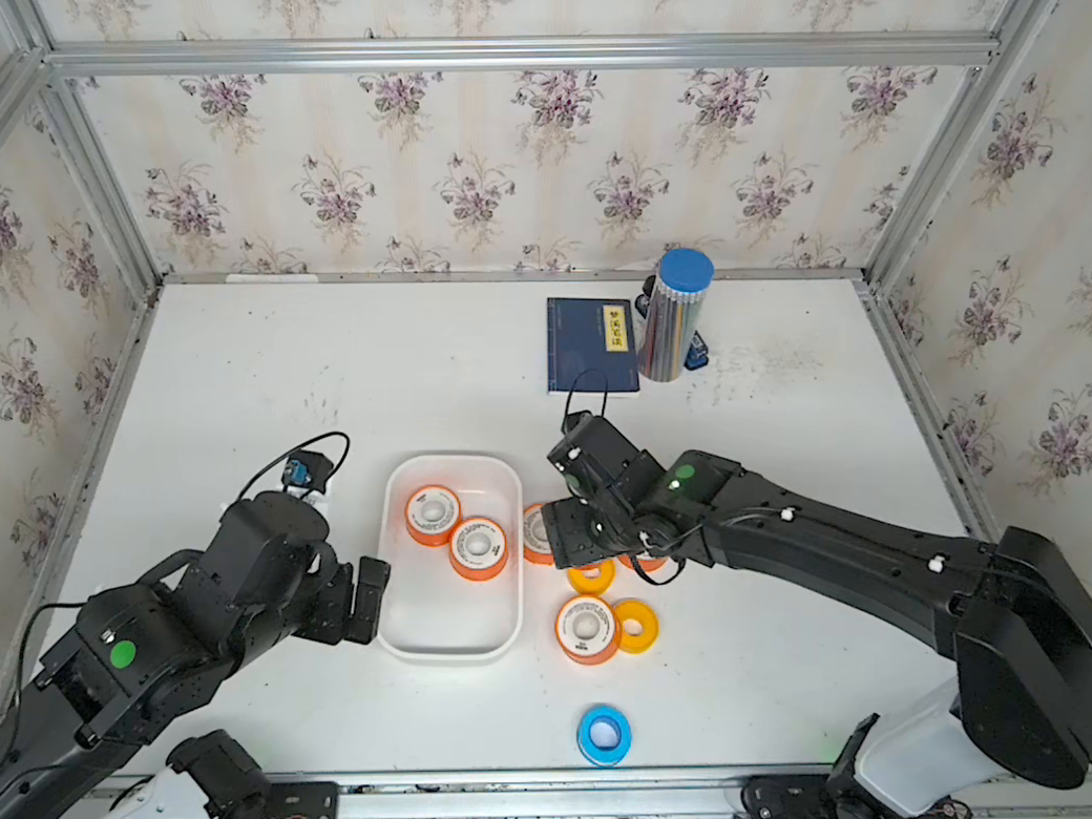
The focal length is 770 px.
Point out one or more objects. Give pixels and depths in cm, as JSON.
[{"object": "silver cylinder blue lid", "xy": [669, 308], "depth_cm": 98.7}, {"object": "blue sealing tape roll", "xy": [604, 736], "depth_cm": 80.3}, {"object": "dark blue booklet", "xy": [590, 341], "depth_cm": 114.0}]
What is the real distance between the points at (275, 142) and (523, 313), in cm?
44.0
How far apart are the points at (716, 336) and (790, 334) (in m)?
0.12
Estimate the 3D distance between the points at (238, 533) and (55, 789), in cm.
16.4
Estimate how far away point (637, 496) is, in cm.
65.0
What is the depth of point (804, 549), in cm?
52.4
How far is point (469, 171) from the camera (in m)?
1.14
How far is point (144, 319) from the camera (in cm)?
124.0
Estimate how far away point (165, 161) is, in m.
1.10
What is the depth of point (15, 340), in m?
0.94
